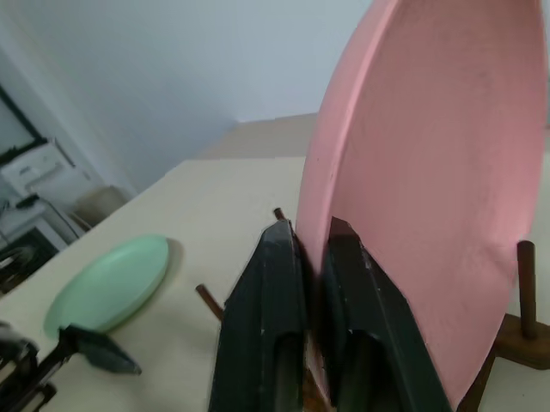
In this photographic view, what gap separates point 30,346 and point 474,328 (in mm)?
273

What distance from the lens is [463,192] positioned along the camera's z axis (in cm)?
17.7

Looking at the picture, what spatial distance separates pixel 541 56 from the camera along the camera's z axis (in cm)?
15.5

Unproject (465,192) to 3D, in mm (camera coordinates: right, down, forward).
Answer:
(103, -7, 178)

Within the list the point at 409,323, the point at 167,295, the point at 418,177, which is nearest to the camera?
the point at 409,323

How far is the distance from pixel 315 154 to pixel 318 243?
2.0 cm

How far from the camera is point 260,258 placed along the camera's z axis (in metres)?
0.072

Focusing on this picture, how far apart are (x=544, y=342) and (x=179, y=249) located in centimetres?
43.9

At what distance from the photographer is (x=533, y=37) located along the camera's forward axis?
0.148 metres

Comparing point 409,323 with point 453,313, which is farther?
point 453,313

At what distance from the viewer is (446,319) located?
0.165 meters

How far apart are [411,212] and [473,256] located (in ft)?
0.240

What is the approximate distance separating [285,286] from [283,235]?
0.014 meters

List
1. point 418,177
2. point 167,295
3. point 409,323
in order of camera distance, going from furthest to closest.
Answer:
1. point 167,295
2. point 418,177
3. point 409,323

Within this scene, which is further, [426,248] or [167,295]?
[167,295]

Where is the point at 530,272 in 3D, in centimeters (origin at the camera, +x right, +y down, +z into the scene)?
(13.5, 3.5, 17.3)

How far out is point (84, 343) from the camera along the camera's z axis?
0.234 m

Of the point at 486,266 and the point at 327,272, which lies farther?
the point at 486,266

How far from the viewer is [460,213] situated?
0.585 ft

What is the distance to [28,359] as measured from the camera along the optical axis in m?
0.221

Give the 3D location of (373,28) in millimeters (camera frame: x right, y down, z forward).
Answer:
(23, -39, 74)

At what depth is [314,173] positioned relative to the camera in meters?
0.075

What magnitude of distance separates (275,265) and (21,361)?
9.66 inches
